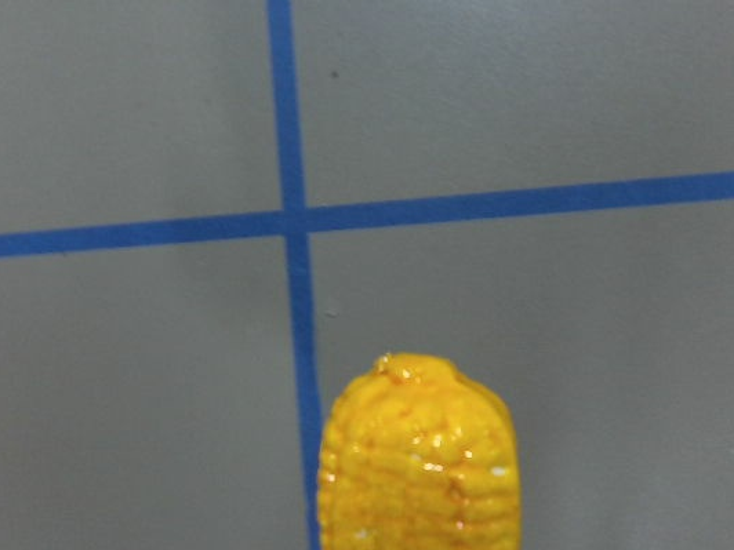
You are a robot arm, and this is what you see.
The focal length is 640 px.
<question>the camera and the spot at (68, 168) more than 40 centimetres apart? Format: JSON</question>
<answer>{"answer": false}</answer>
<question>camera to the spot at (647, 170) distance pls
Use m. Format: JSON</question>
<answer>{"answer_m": 0.241}</answer>
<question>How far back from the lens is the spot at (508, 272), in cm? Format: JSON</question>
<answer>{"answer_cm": 25.0}</answer>
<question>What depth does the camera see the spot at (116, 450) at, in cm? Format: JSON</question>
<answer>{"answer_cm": 27.4}</answer>
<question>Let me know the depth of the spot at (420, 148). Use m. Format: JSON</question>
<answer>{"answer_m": 0.252}</answer>
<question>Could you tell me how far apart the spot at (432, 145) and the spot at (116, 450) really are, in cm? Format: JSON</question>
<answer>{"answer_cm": 18.5}</answer>
